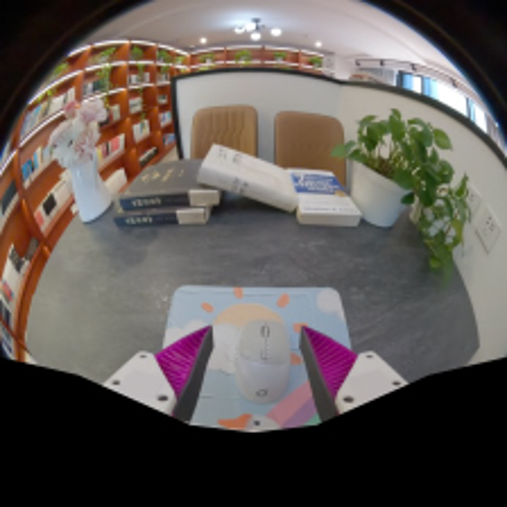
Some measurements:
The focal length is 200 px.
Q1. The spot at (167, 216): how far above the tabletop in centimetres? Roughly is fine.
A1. Approx. 2 centimeters.

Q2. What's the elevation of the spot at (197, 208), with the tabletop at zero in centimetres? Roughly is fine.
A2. Approx. 3 centimeters.

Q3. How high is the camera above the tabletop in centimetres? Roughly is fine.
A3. Approx. 26 centimeters.

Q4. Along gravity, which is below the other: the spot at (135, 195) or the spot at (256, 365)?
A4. The spot at (256, 365).

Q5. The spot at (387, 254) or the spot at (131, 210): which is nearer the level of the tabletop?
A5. The spot at (387, 254).

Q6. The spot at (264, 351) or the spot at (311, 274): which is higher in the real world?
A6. The spot at (264, 351).

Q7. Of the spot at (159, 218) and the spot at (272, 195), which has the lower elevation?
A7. The spot at (159, 218).

